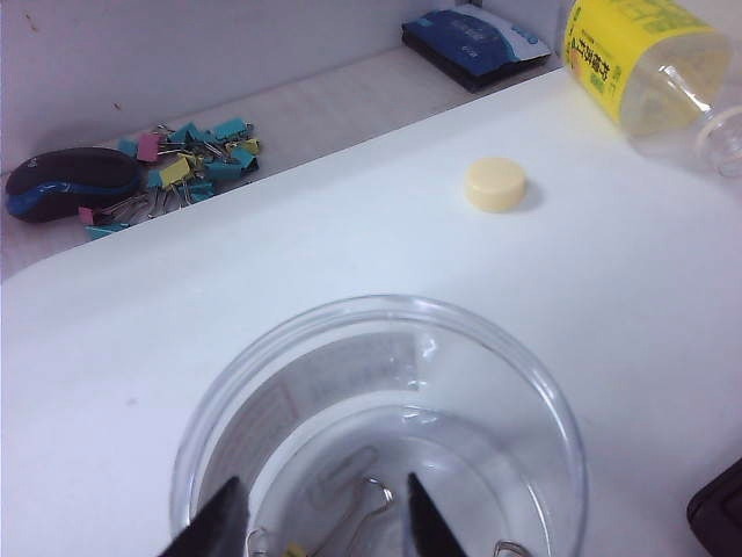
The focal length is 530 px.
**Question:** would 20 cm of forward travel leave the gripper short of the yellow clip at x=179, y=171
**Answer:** Yes

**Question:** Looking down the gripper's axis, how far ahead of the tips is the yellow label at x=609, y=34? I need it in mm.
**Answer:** Around 276 mm

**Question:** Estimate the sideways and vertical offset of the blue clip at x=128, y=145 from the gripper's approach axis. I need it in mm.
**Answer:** Left 217 mm and down 62 mm

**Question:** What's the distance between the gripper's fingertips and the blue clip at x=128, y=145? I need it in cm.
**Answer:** Around 44.8 cm

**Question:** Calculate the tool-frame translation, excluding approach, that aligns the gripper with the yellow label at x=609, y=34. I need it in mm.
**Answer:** Right 137 mm and up 41 mm

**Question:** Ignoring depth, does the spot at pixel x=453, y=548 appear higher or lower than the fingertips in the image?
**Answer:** Lower

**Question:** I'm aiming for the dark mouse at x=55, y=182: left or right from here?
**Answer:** Left

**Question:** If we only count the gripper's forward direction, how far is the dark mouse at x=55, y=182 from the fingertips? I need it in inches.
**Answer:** Around 12.1 in

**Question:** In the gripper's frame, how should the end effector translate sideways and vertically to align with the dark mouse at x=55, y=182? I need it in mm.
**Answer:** Left 238 mm and down 65 mm

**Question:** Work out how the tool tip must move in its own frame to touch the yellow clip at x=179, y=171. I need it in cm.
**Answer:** Left 15.1 cm, down 6.2 cm and forward 32.5 cm

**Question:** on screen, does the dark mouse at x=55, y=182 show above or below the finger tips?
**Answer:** Above

